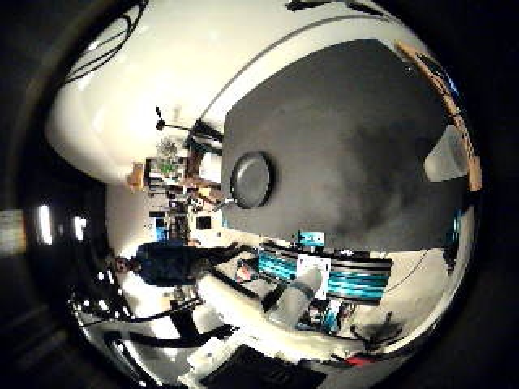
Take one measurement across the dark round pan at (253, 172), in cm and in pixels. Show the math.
Real size ≈ 25.5 cm
Edge pixels: (252, 153), (252, 206)
Size in pixels = 206 - 153 = 53 px
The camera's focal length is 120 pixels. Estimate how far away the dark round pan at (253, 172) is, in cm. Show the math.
Depth = focal length * real size / size in pixels = 120 * 25.5 / 53 = 57.7 cm
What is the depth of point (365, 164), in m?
0.27
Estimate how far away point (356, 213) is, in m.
0.28
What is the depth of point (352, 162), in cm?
29.7
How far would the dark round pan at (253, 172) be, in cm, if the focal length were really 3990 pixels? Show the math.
Depth = focal length * real size / size in pixels = 3990 * 25.5 / 53 = 1919.7 cm
